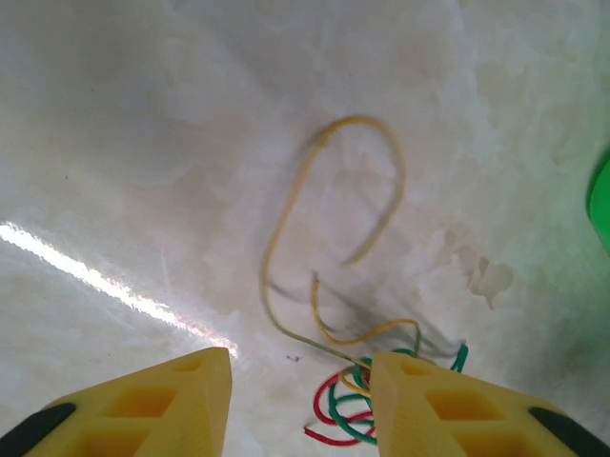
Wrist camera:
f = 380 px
**Question:** The point at (40, 76) or the point at (171, 309): which one is nearer the camera? Answer in a sentence.
**Answer:** That would be the point at (40, 76).

**Question:** The point at (86, 229) or the point at (444, 71): which one is nearer the camera? Answer in a sentence.
**Answer:** That would be the point at (86, 229).

**Question:** The point at (291, 299) or the point at (70, 217): which one is nearer the camera? Answer in a sentence.
**Answer:** That would be the point at (70, 217).

**Question:** Tell me the distance between the camera and the point at (29, 43). Tell me briefly.
**Answer:** Roughly 4 in from the viewpoint.

**Question:** what's the real distance the point at (291, 299) to the point at (29, 43)
Tell me briefly.
**Answer:** Estimated: 5 in.

**Question:** Next, the distance between the point at (86, 229) and the point at (40, 76). Answer in a sentence.
**Answer:** I get 2 in.

**Question:** In the actual world, the point at (171, 309) is how far from the point at (70, 217)? Answer in a sentence.
**Answer:** I get 2 in.

